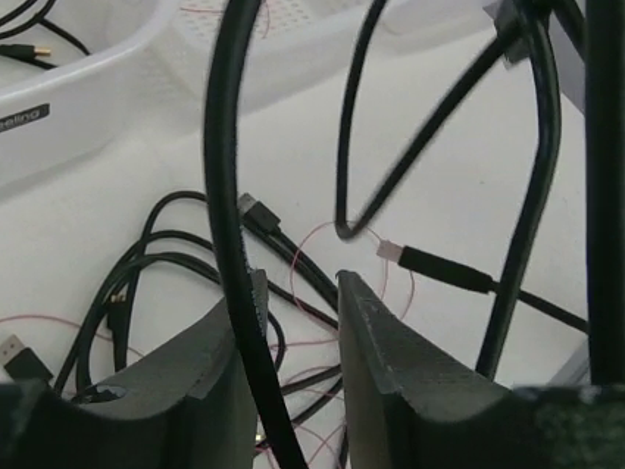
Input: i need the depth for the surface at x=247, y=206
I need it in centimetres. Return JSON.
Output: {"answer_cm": 49.3}
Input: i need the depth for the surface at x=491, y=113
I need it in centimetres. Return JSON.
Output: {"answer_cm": 66.6}
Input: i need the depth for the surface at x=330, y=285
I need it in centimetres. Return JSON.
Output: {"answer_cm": 48.8}
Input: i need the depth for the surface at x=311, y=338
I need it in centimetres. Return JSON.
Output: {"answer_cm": 46.7}
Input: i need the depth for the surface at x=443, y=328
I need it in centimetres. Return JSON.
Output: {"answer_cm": 51.4}
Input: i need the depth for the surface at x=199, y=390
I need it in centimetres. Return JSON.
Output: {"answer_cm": 7.6}
